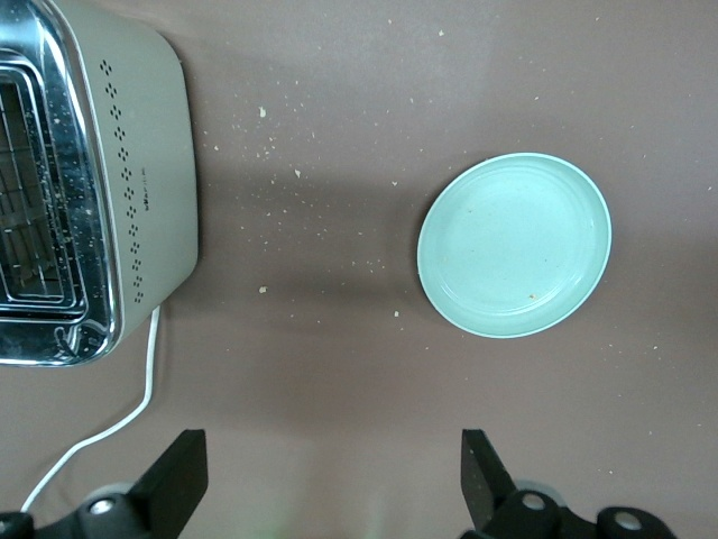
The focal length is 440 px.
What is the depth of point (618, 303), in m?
0.494
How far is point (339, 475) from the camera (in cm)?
58.4
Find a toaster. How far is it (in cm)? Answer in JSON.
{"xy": [98, 182], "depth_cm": 26.7}
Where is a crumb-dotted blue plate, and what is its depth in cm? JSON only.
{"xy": [514, 238], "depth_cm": 46.2}
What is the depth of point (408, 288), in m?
0.486
